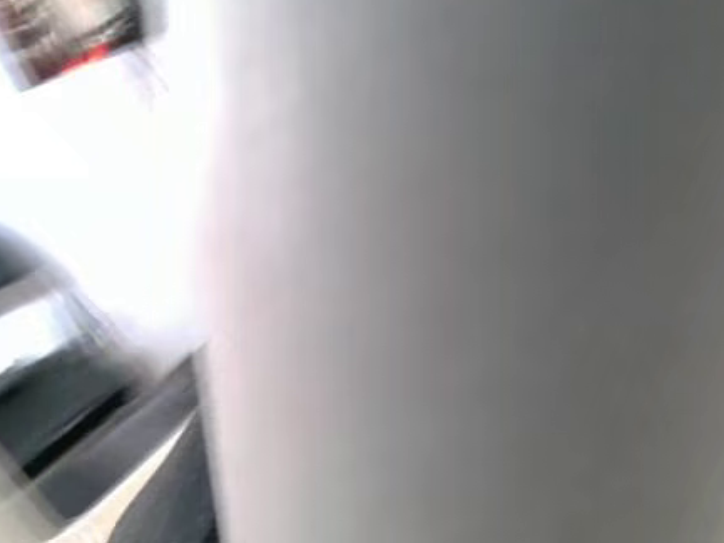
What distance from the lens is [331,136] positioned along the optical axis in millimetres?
46

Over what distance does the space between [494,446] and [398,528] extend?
0.036ft

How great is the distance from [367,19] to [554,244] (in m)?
0.019

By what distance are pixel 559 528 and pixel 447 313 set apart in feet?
0.069

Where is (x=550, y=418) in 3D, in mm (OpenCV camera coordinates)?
(14, 11, 50)

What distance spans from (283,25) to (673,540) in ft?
0.171

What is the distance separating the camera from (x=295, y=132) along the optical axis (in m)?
0.047

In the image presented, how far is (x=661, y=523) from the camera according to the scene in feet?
0.184

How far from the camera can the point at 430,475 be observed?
5.2 centimetres

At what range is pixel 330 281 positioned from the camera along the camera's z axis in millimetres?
49

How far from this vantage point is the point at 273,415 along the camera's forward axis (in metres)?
0.057

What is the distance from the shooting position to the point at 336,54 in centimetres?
4.5

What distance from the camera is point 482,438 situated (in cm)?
5.1

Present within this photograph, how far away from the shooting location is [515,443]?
2.00 inches

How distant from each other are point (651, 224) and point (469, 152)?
13mm

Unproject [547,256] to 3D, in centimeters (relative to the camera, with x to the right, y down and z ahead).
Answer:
(1.2, -0.1, 4.6)

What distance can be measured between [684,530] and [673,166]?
33 mm

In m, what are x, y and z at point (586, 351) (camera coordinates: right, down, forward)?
(0.016, 0.006, 0.048)
